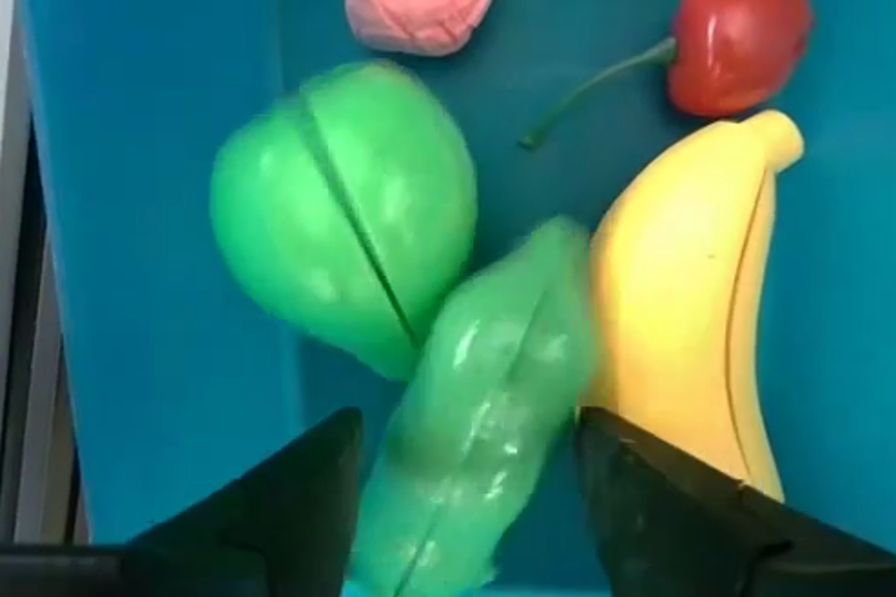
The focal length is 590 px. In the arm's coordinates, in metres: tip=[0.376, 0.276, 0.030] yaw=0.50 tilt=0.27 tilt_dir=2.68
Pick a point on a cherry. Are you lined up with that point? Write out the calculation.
Cherry: pixel (735, 44)
Where the gripper would land: (475, 434)
Error right in the image: about 0.046 m
Error up in the image: about 0.071 m
Image right, in the arm's axes = (cos(yaw), sin(yaw)) = (cos(0.50), sin(0.50)) = (0.878, 0.479)
Image up, in the arm's axes = (-sin(yaw), cos(yaw)) = (-0.479, 0.878)
Move = error right * image right + error up * image up = 0.046 * (0.878, 0.479) + 0.071 * (-0.479, 0.878) = (0.006, 0.084) m
New position = tip + move = (0.376, 0.276) + (0.006, 0.084) = (0.382, 0.360) m
Length of the move = sqrt(0.006^2 + 0.084^2) = 0.084 m
Lined up (within 0.02 m)? 0.084 >= 0.02, so no
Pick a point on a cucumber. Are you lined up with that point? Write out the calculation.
Cucumber: pixel (481, 400)
Where the gripper would land: (475, 434)
Error right in the image: about 0.001 m
Error up in the image: about 0.008 m
Image right, in the arm's axes = (cos(yaw), sin(yaw)) = (cos(0.50), sin(0.50)) = (0.878, 0.479)
Image up, in the arm's axes = (-sin(yaw), cos(yaw)) = (-0.479, 0.878)
Move = error right * image right + error up * image up = 0.001 * (0.878, 0.479) + 0.008 * (-0.479, 0.878) = (-0.003, 0.008) m
New position = tip + move = (0.376, 0.276) + (-0.003, 0.008) = (0.373, 0.284) m
Length of the move = sqrt((-0.003)^2 + 0.008^2) = 0.009 m
Lined up (within 0.02 m)? 0.009 < 0.02, so yes
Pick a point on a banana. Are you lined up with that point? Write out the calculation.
Banana: pixel (688, 327)
Where the gripper would land: (475, 434)
Error right in the image: about 0.036 m
Error up in the image: about 0.022 m
Image right, in the arm's axes = (cos(yaw), sin(yaw)) = (cos(0.50), sin(0.50)) = (0.878, 0.479)
Image up, in the arm's axes = (-sin(yaw), cos(yaw)) = (-0.479, 0.878)
Move = error right * image right + error up * image up = 0.036 * (0.878, 0.479) + 0.022 * (-0.479, 0.878) = (0.021, 0.037) m
New position = tip + move = (0.376, 0.276) + (0.021, 0.037) = (0.397, 0.313) m
Length of the move = sqrt(0.021^2 + 0.037^2) = 0.043 m
Lined up (within 0.02 m)? 0.043 >= 0.02, so no
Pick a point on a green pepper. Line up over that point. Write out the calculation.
Green pepper: pixel (343, 207)
Where the gripper would land: (475, 434)
Error right in the image: about -0.019 m
Error up in the image: about 0.040 m
Image right, in the arm's axes = (cos(yaw), sin(yaw)) = (cos(0.50), sin(0.50)) = (0.878, 0.479)
Image up, in the arm's axes = (-sin(yaw), cos(yaw)) = (-0.479, 0.878)
Move = error right * image right + error up * image up = -0.019 * (0.878, 0.479) + 0.040 * (-0.479, 0.878) = (-0.036, 0.026) m
New position = tip + move = (0.376, 0.276) + (-0.036, 0.026) = (0.340, 0.302) m
Length of the move = sqrt((-0.036)^2 + 0.026^2) = 0.044 m
Lined up already (within 0.02 m)? 0.044 >= 0.02, so no
